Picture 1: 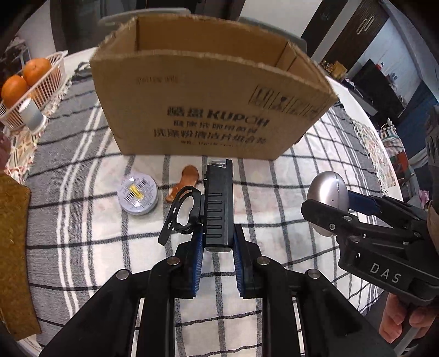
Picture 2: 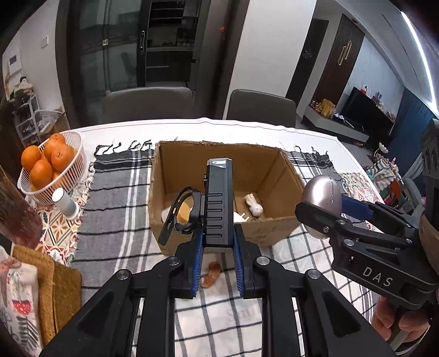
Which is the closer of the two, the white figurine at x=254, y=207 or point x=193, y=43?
The white figurine at x=254, y=207
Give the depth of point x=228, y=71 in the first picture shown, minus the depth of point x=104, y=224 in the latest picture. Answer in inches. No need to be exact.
-8 in
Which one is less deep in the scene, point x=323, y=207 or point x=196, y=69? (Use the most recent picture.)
Point x=323, y=207
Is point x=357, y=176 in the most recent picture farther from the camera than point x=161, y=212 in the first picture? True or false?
True
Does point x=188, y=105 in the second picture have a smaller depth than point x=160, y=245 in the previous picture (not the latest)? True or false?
False
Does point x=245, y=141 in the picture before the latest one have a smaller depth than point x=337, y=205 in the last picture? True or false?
False
